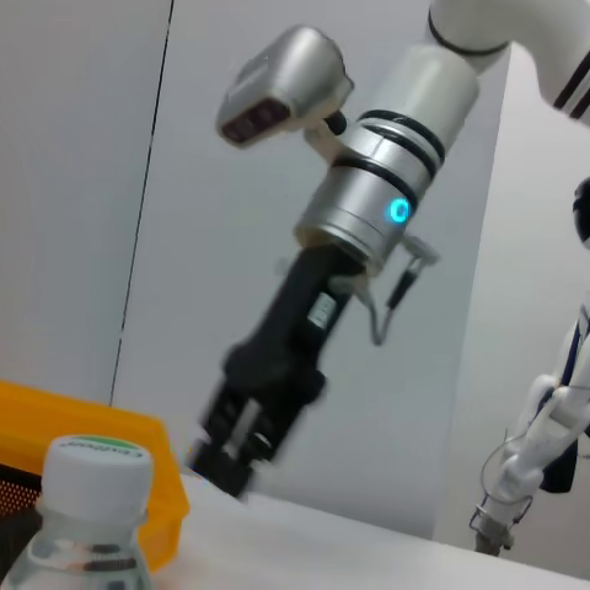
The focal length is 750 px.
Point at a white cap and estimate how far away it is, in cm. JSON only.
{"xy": [95, 476], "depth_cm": 20.8}
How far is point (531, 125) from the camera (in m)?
2.384
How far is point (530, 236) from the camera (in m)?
2.378
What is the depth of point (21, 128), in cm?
70.0
